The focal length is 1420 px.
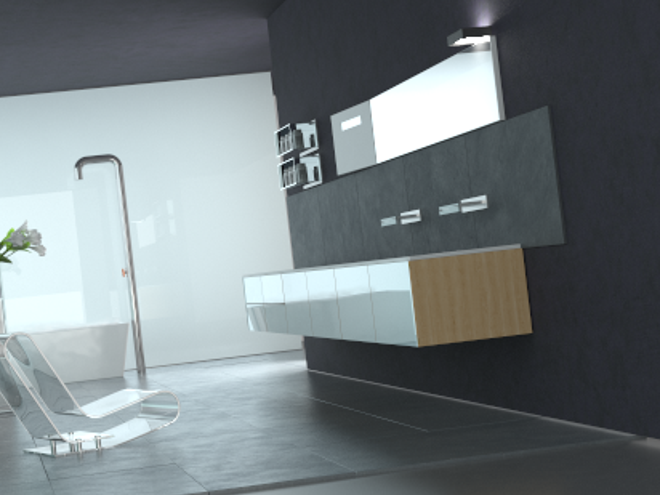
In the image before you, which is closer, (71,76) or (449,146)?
(449,146)

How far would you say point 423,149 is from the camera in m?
10.6

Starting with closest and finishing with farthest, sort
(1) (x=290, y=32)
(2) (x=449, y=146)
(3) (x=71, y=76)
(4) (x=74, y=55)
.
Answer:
(2) (x=449, y=146) → (1) (x=290, y=32) → (4) (x=74, y=55) → (3) (x=71, y=76)

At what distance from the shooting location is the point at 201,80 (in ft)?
62.3

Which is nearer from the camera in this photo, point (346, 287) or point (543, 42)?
point (543, 42)

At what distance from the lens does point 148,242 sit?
18.7 m

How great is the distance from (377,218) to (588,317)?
13.0 feet

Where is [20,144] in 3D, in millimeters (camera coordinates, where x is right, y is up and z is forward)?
(-4066, 1353, 18366)

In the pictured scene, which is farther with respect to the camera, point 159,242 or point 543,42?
point 159,242

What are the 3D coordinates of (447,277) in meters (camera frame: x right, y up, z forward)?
(0.71, -0.19, 8.90)

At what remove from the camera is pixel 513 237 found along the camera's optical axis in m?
9.12

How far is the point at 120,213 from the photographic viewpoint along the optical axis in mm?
17924

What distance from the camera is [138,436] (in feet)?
32.2

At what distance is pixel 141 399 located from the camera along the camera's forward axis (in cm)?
983

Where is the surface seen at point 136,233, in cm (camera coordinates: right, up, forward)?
(-256, 19, 1870)

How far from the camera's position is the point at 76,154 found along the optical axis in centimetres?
1855

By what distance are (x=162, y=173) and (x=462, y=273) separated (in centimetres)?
1041

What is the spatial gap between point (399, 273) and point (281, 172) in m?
5.48

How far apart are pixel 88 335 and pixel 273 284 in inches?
204

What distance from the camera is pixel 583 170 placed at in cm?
807

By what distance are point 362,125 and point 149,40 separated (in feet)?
14.8

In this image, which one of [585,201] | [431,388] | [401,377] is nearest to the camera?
[585,201]

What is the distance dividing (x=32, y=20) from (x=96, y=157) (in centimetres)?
439
